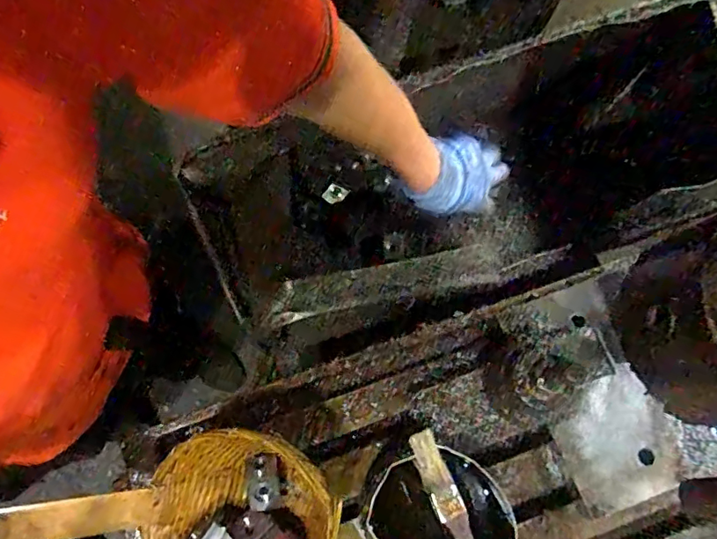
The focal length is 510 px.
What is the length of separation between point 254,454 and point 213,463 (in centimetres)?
3.3

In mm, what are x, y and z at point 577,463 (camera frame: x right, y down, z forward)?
(175, 158, 419)

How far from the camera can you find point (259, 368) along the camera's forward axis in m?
0.440

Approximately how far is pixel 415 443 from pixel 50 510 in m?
0.244

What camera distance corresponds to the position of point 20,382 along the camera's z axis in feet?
0.992

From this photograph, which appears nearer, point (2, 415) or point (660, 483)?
point (2, 415)

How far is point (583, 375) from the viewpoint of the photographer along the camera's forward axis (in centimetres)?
43.2

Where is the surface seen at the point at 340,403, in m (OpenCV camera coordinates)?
(-0.016, 0.115, 0.426)

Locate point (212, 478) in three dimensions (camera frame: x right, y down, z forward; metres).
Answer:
(-0.109, 0.156, 0.359)

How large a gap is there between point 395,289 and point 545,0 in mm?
280

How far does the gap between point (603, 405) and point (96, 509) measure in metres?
0.390

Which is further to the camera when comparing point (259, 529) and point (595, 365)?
point (595, 365)

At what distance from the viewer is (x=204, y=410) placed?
419 millimetres

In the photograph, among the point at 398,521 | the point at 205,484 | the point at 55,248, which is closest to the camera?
the point at 55,248

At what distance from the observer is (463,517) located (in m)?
0.358

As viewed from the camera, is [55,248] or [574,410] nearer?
[55,248]

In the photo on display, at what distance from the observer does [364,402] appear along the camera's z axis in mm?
426

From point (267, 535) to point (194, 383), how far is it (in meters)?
0.141

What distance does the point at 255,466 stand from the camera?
369 mm

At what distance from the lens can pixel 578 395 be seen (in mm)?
431

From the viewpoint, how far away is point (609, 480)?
41.9 centimetres

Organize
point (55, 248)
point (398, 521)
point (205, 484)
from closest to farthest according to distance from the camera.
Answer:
point (55, 248) < point (205, 484) < point (398, 521)

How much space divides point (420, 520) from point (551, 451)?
0.404ft
